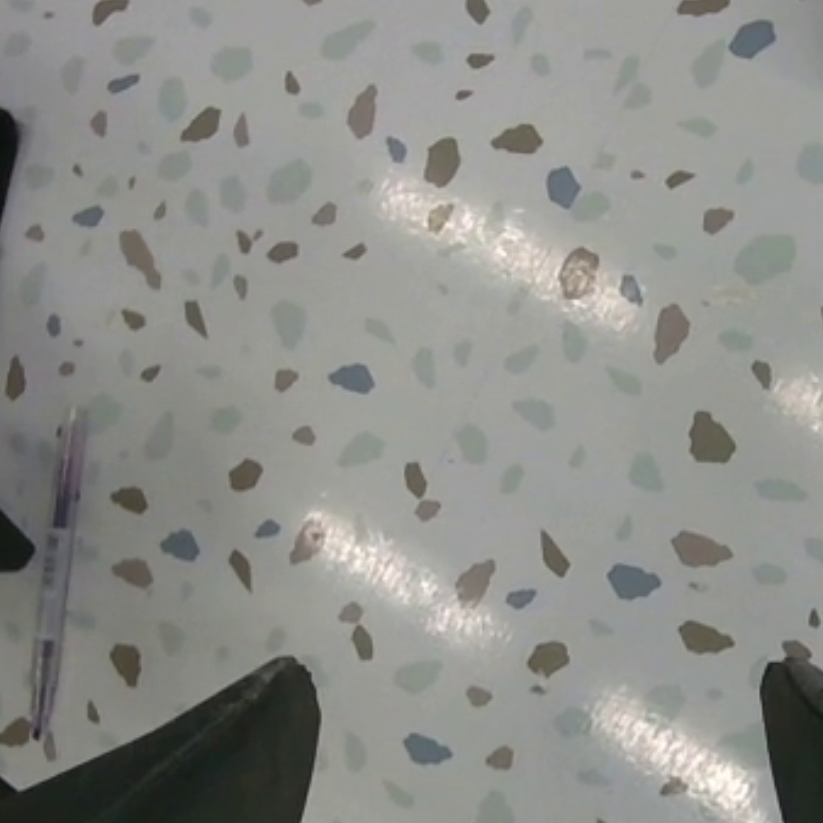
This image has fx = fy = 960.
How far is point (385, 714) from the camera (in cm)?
37.2
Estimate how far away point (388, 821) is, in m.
0.372
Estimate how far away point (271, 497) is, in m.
0.386
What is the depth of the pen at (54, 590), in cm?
42.0
